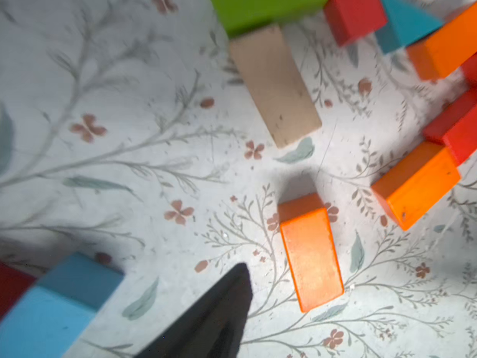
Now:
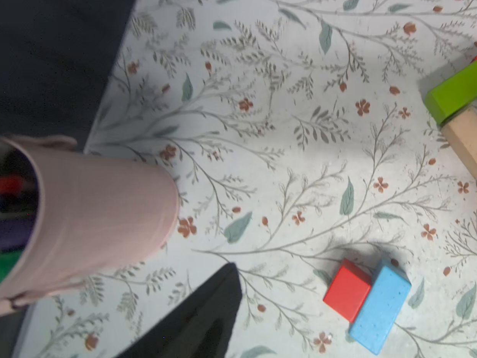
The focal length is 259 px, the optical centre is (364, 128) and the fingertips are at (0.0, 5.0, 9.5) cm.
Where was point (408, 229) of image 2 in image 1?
[139, 206]
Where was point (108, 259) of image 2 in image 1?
out of view
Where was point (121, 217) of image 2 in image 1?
out of view
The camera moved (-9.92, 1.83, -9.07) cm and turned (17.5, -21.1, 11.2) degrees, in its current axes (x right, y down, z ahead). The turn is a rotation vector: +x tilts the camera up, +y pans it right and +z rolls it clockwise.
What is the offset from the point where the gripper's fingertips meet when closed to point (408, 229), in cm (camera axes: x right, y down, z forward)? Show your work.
Match in image 1: (139, 206)
Lens distortion: small
With the camera's turn undone = (139, 206) rotated by (-17.5, 21.1, -11.2) degrees = (274, 309)
Disparity in x = 274 - 408 = -134 px
Pixels from centre = 274 - 364 = -90 px
Depth = (focal length * move right - pixels from centre * move ahead) / disparity = (259 * (-9.92) - (-90) * (-9.07)) / (-134) = (-2569.28 - 816.3) / (-134) = -3385.58 / (-134) = 25.3 cm
Right of the camera ~ 4.3 cm
Down from the camera ~ 9.2 cm
Offset = (right, down, depth) - fingertips = (4.3, 9.2, 25.3) - (0.0, 5.0, 9.5) = (4.3, 4.2, 15.8) cm
Between the fingers? no
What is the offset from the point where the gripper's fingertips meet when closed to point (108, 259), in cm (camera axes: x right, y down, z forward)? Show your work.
Match in image 1: out of view, so can't triangulate
Depth ~ 19.0 cm
Right of the camera ~ -19.0 cm
Down from the camera ~ 9.0 cm
Offset = (right, down, depth) - fingertips = (-19.0, 9.0, 19.0) - (0.0, 5.0, 9.5) = (-19.0, 4.0, 9.5) cm
Between the fingers? no
